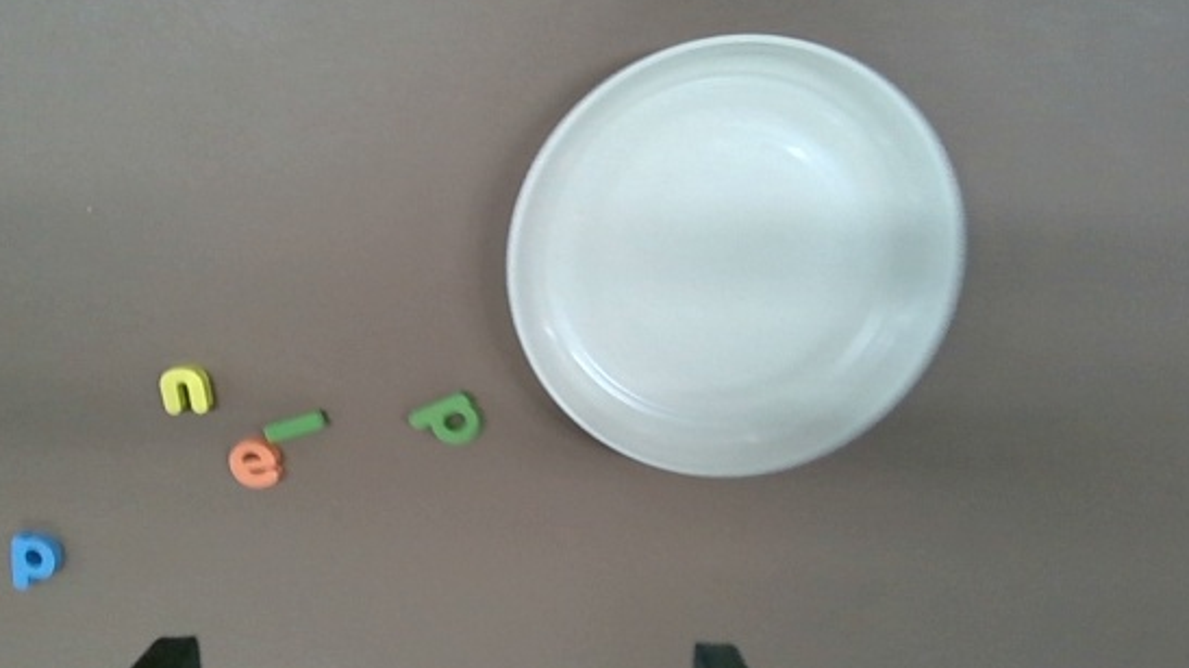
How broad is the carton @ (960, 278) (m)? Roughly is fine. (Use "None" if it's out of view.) None
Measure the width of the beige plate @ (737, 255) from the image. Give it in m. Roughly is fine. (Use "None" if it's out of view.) 0.20m.
